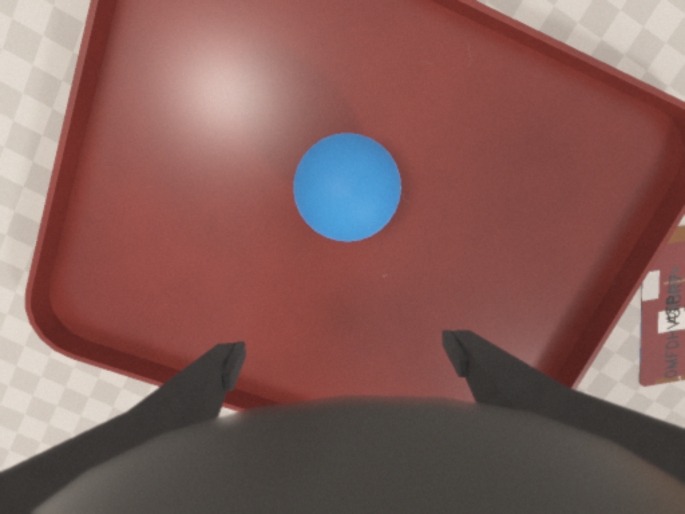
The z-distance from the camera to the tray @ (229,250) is twenty-one centimetres.
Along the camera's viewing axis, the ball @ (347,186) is sixteen centimetres out.
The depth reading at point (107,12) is seventeen centimetres.
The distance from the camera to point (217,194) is twenty centimetres.
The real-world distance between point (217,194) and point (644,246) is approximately twenty centimetres.
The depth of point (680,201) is twenty centimetres.
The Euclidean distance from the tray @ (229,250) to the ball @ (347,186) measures eight centimetres.
